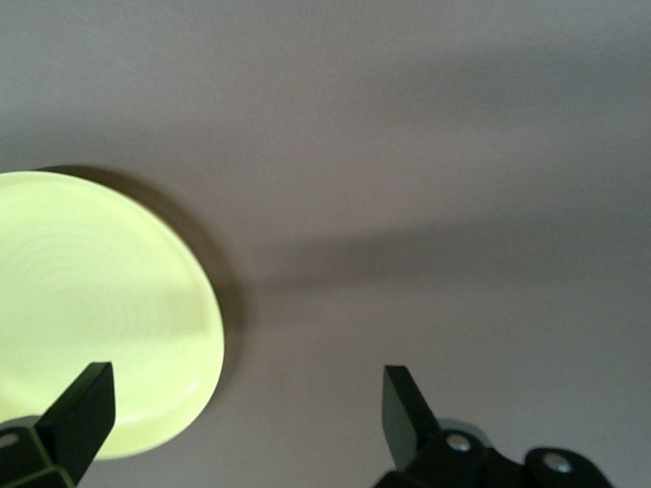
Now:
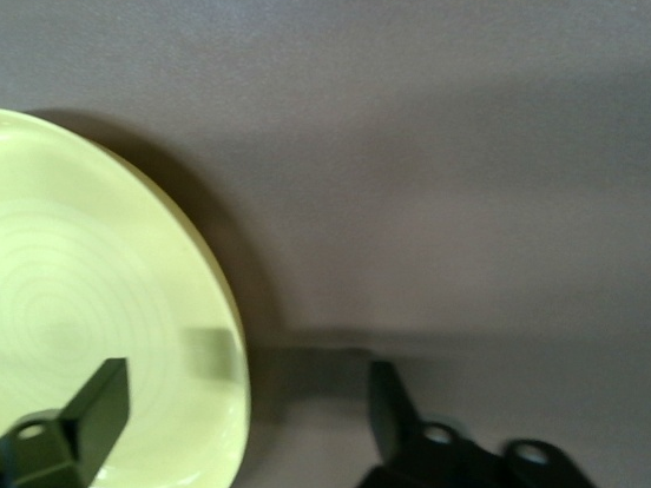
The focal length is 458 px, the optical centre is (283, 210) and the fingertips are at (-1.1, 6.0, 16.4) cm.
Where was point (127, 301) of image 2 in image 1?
[130, 286]
